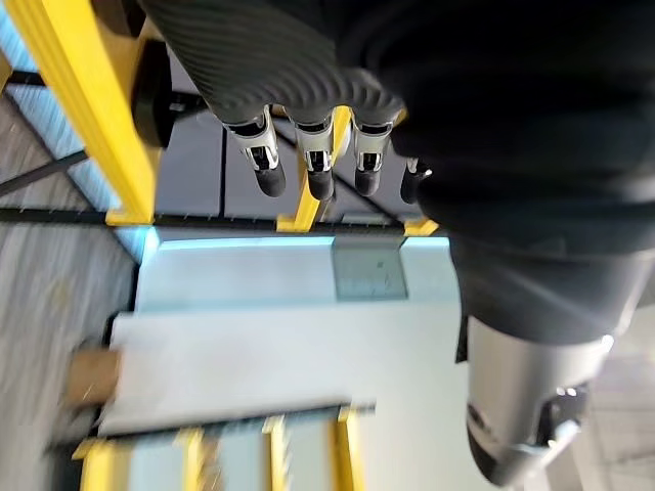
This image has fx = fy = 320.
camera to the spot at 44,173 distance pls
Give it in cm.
67.0
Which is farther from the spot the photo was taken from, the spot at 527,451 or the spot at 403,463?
spot at 403,463
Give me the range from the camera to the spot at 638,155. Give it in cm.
4.5
